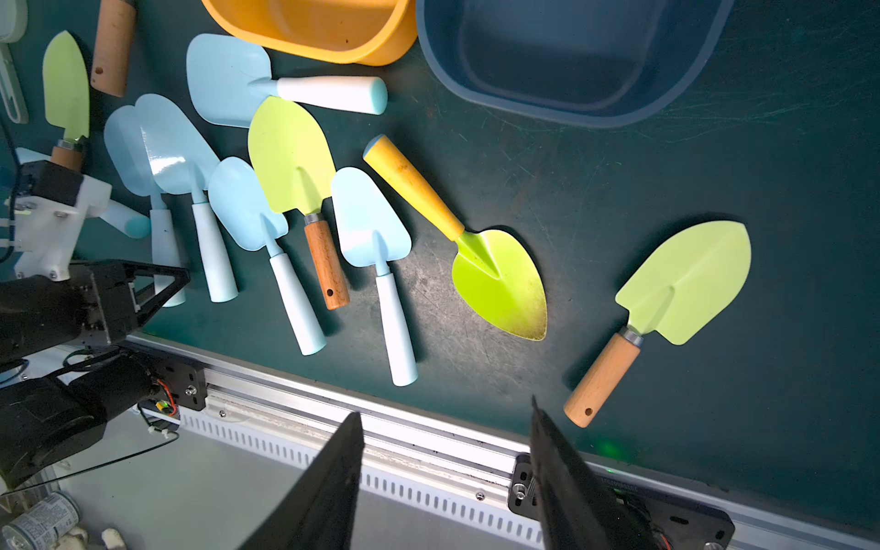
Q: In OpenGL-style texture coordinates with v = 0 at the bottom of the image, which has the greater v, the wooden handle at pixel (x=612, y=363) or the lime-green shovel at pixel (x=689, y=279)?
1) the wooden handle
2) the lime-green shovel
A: 2
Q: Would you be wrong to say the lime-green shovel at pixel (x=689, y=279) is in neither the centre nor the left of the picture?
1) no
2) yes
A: 1
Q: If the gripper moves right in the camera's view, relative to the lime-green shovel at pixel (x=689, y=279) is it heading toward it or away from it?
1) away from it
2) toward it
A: 2
